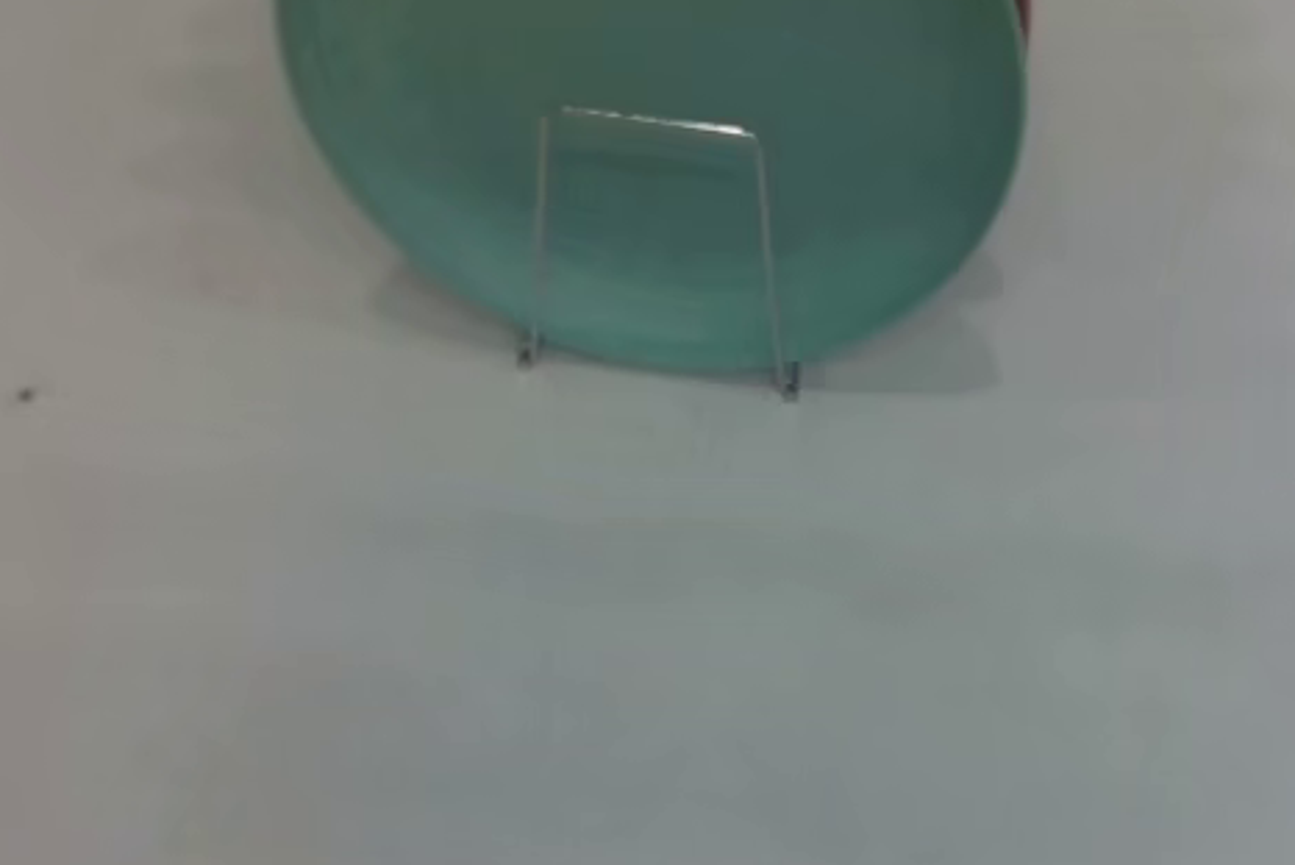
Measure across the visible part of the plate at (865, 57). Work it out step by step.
Physical size ≈ 20.5 cm
Edge pixels: (326, 154), (1015, 154)
Size in the image = 1015 − 326 = 689 px
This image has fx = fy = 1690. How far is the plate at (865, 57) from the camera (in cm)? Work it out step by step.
Distance from the camera = focal length × physical size / size in the image = 1690 × 20.5 / 689 = 50.3 cm
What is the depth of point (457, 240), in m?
0.53
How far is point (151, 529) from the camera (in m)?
0.50
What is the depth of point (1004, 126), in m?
0.50
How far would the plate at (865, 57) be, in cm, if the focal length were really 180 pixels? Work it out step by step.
Distance from the camera = focal length × physical size / size in the image = 180 × 20.5 / 689 = 5.4 cm
